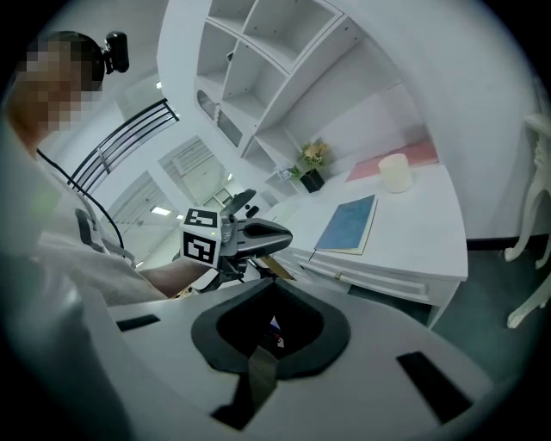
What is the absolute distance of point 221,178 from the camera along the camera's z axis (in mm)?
4272

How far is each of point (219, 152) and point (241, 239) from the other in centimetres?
200.4

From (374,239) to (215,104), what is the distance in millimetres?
1082

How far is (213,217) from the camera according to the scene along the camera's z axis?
0.211 metres

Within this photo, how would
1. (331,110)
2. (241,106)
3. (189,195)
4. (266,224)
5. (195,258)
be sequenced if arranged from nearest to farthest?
(195,258), (266,224), (331,110), (241,106), (189,195)

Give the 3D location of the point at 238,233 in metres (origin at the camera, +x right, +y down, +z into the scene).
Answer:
(-0.068, 0.031, 0.233)

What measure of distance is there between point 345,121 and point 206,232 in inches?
30.32

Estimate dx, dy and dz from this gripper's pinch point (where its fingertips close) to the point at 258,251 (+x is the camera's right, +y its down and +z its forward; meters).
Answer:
(-0.023, 0.007, 0.113)

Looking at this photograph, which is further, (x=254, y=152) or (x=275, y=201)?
(x=275, y=201)

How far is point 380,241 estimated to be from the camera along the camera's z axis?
252 mm

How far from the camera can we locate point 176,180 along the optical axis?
2783 mm

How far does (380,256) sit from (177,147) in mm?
2672

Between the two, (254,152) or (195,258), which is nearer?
(195,258)

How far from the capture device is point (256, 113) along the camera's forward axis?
2.354 ft

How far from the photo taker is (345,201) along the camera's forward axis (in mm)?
464

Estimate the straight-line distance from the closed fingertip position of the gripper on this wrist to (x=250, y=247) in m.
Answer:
0.110

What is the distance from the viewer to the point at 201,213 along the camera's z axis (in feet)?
0.684

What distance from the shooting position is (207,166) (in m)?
3.568

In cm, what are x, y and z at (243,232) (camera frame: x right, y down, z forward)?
(-6.1, 2.8, 23.8)

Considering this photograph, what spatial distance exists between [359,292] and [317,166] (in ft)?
3.072

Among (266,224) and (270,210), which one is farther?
(270,210)

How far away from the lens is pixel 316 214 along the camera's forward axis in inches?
21.84

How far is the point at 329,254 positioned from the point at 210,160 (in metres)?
4.055

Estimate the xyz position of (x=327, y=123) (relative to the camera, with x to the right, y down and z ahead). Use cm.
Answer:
(28.3, -51.5, 60.3)

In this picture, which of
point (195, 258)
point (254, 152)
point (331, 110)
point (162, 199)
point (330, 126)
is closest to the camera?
point (195, 258)

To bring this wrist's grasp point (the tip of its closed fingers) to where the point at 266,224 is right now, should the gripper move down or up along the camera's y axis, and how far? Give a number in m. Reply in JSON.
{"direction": "up", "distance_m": 0.038}

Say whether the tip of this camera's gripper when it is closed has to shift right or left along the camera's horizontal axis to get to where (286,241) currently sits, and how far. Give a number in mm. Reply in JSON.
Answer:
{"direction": "right", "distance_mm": 25}
